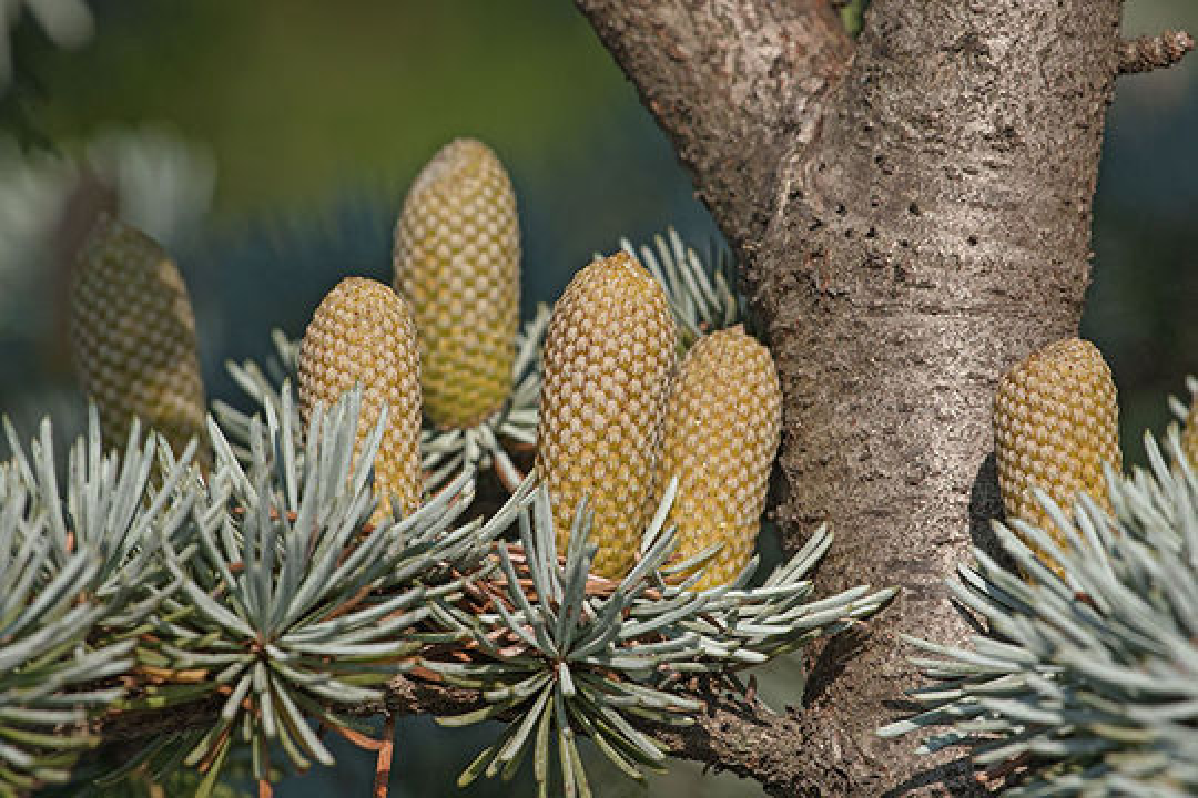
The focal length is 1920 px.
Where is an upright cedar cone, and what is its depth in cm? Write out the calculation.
Position in the image: (606, 404)
Edge pixels: (597, 573), (613, 256)
Size in pixels = sqrt((613 - 597)^2 + (573 - 256)^2) = 317 px
Actual size: about 4.1 cm
Depth = focal length * actual size / size in pixels = 1920 * 4.1 / 317 = 24.8 cm
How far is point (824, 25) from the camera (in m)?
0.307
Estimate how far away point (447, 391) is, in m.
0.307
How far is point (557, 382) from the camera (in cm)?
24.9
